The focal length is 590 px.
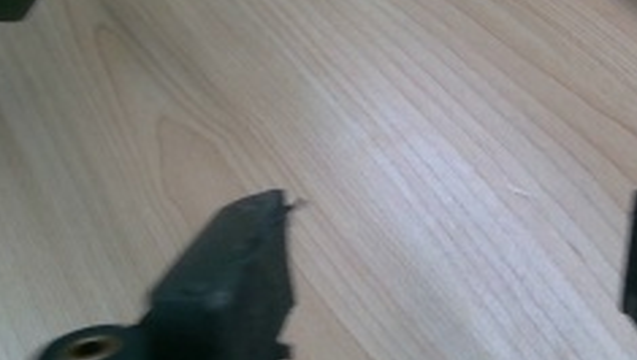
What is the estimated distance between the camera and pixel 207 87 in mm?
231

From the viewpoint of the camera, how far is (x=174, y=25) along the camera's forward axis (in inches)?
9.81

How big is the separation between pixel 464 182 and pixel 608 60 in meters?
0.073

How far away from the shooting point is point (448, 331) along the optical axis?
168mm

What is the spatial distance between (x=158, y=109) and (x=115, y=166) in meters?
0.026

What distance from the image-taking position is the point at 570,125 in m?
0.192

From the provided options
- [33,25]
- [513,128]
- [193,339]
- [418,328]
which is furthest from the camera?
[33,25]

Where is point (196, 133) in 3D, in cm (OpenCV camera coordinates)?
(-4.2, -1.6, 22.1)

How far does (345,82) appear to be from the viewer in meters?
0.219

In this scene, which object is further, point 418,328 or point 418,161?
point 418,161

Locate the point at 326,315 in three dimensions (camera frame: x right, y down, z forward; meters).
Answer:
(0.003, 0.041, 0.178)

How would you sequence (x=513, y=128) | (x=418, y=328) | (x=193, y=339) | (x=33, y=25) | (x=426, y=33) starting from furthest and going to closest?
(x=33, y=25), (x=426, y=33), (x=513, y=128), (x=418, y=328), (x=193, y=339)

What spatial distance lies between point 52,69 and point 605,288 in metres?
0.219

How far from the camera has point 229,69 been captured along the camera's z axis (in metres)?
0.233

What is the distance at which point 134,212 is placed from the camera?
210 mm

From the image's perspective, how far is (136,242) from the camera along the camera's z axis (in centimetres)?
20.4

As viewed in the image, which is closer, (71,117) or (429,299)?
(429,299)

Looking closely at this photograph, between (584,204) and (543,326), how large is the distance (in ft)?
0.140

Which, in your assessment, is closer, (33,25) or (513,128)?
(513,128)

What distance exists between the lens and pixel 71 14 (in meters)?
0.263

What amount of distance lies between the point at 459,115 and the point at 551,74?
1.48 inches

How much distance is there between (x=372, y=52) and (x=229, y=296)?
0.168 m

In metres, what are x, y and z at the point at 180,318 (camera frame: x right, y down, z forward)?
(-0.015, 0.016, 0.070)
